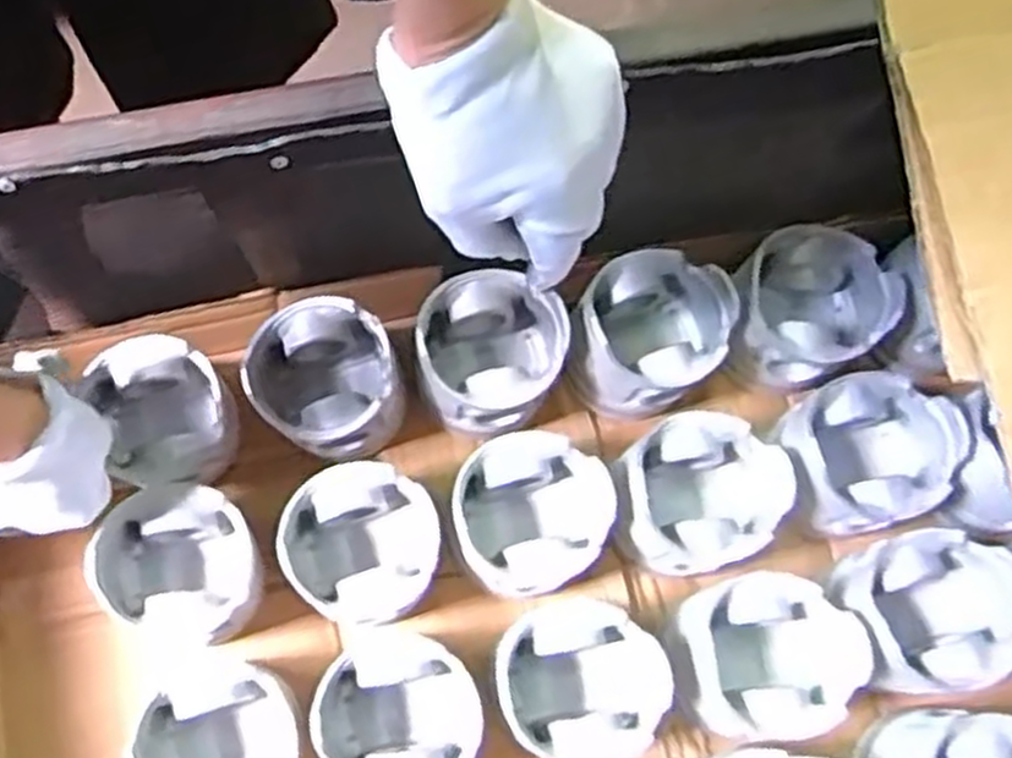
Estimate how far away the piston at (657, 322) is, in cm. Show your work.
Endpoints: (651, 247), (651, 416)
Physical span ~ 11.3 cm
Span in pixels = 416 - 247 = 169 px
Focal length ~ 940 px
Distance from the camera = focal length * physical span / span in pixels = 940 * 11.3 / 169 = 62.9 cm
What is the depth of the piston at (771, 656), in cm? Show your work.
Endpoints: (673, 656), (874, 656)
Physical span ~ 12.1 cm
Span in pixels = 874 - 673 = 201 px
Distance from the camera = focal length * physical span / span in pixels = 940 * 12.1 / 201 = 56.6 cm
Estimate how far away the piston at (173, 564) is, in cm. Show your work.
Endpoints: (84, 564), (262, 564)
Physical span ~ 11.0 cm
Span in pixels = 262 - 84 = 178 px
Distance from the camera = focal length * physical span / span in pixels = 940 * 11.0 / 178 = 58.1 cm
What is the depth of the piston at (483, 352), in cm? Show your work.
Endpoints: (492, 267), (492, 436)
Physical span ~ 11.1 cm
Span in pixels = 436 - 267 = 169 px
Distance from the camera = focal length * physical span / span in pixels = 940 * 11.1 / 169 = 61.7 cm
